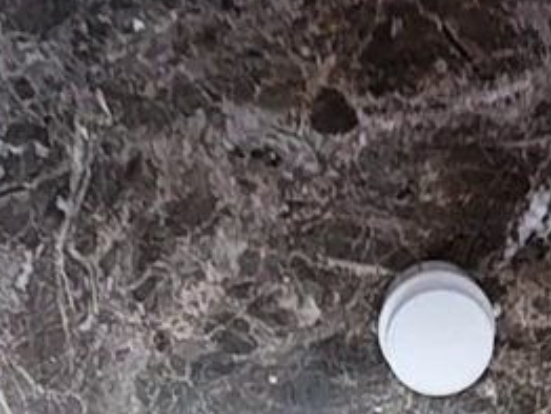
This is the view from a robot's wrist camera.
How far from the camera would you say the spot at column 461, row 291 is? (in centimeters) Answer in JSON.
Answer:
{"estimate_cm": 18.4}
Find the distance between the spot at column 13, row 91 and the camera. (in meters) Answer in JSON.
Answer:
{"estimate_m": 0.264}
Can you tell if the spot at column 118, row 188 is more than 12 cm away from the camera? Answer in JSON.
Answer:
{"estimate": true}
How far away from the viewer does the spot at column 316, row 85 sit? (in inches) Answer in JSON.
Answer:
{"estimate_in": 9.7}
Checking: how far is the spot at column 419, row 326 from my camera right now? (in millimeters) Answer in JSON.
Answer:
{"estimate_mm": 184}
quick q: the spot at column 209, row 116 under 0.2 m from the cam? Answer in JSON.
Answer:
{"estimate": false}
